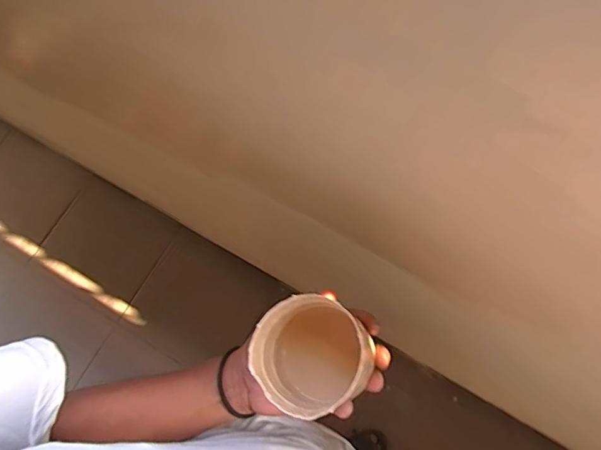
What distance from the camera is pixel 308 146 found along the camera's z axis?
2262 mm

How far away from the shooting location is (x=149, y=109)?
1918mm

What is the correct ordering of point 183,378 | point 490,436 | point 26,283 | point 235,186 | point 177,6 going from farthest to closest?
point 235,186 > point 177,6 > point 26,283 > point 490,436 > point 183,378

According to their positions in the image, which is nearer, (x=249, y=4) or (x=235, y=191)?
(x=249, y=4)

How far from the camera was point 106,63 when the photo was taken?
5.878 feet

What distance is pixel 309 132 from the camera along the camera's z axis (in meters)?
2.214

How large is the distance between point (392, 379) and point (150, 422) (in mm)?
1072

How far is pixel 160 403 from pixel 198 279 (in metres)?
1.097

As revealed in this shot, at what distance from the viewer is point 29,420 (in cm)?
36.6

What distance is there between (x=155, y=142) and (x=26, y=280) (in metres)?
0.713

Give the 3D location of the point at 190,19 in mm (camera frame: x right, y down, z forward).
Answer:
(-420, -789, 1833)

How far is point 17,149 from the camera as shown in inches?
66.95

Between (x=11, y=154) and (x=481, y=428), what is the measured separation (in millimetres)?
1758

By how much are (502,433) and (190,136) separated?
5.058 ft

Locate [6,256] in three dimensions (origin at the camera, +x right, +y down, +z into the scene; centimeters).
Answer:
(-100.7, 10.9, 163.2)

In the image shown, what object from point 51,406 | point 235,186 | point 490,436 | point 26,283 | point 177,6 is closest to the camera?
point 51,406

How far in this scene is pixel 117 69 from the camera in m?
1.799

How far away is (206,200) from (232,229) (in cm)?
17.2

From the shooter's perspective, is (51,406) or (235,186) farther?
(235,186)

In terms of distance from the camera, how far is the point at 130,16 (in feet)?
5.769

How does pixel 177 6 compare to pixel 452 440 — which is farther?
pixel 177 6

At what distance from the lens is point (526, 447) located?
53.79 inches

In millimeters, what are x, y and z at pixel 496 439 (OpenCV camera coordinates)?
(529, 581, 1305)
